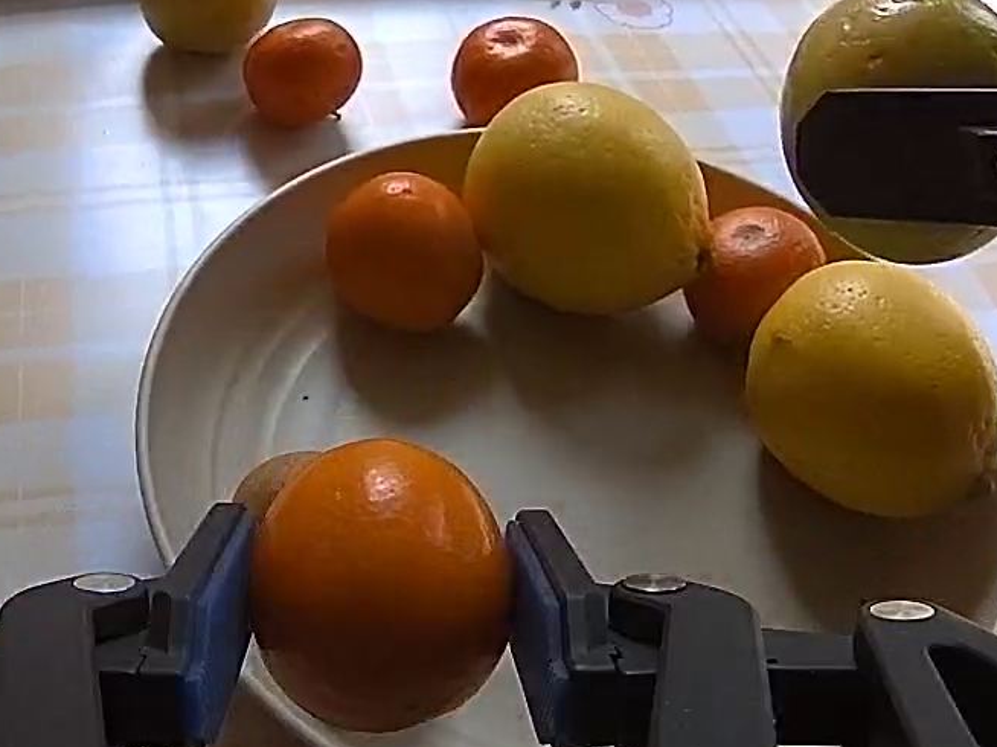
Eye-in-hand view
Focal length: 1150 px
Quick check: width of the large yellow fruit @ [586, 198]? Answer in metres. 0.054
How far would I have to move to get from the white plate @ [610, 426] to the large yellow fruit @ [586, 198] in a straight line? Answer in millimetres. 54
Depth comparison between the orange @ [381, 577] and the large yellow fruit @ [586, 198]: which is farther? large yellow fruit
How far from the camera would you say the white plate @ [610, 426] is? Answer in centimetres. 26.4
